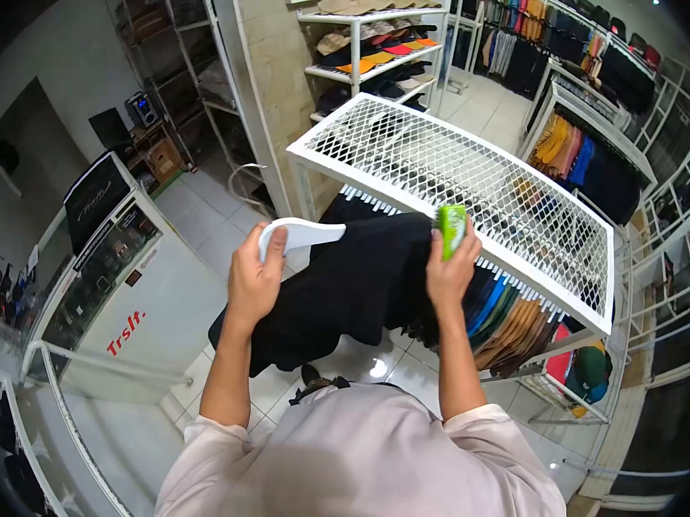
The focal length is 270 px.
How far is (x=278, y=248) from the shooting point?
1.023 ft

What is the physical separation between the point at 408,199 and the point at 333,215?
32.0cm

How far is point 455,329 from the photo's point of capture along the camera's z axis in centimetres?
39.2

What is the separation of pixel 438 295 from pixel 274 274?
0.848 feet

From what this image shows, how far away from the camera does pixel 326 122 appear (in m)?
0.710

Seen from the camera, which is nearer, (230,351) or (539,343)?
(230,351)

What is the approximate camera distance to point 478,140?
0.681 meters

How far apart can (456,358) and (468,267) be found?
154 mm

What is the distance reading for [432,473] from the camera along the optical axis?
18.7 cm

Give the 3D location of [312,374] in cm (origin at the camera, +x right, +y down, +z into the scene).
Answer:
(-17.4, 62.9, 133.3)

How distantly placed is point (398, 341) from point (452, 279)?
117.9 cm

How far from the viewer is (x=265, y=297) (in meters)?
0.306

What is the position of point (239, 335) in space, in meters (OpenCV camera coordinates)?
(-0.133, 0.098, 0.309)

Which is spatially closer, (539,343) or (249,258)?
(249,258)

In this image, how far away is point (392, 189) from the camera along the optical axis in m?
0.580

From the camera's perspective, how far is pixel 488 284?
26.97 inches

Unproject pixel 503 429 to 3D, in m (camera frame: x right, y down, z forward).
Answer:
(0.243, 0.262, 0.288)

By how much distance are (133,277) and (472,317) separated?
117.4 cm

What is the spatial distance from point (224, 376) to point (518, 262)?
577mm

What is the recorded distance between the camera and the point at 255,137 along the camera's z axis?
1050 mm
